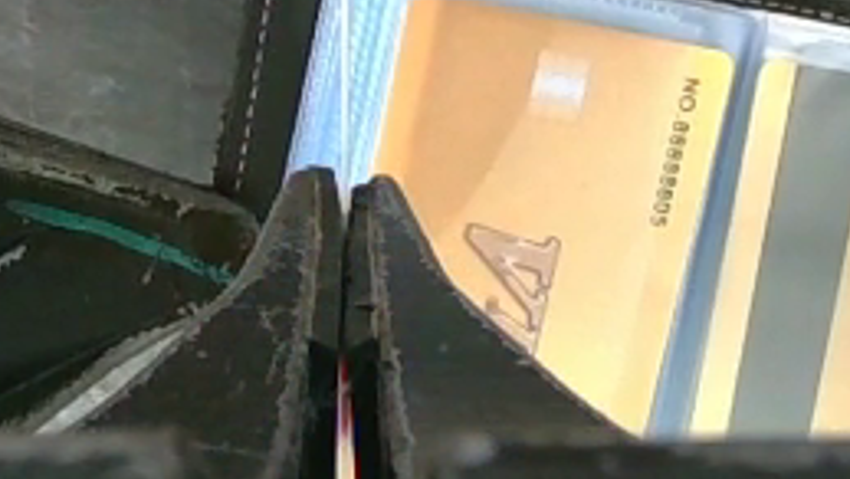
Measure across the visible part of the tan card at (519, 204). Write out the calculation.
True span ≈ 5.1 cm
Edges: (387, 176), (695, 243)
Span in the image = sqrt((695 - 387)^2 + (243 - 176)^2) = 315 px
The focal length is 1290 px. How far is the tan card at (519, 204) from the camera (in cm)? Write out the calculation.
Distance = focal length * true span / span in the image = 1290 * 5.1 / 315 = 20.9 cm
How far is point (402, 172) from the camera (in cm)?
20.8
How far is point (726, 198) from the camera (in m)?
0.208
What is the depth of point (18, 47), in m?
0.257
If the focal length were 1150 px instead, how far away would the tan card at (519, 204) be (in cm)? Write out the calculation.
Distance = focal length * true span / span in the image = 1150 * 5.1 / 315 = 18.6 cm
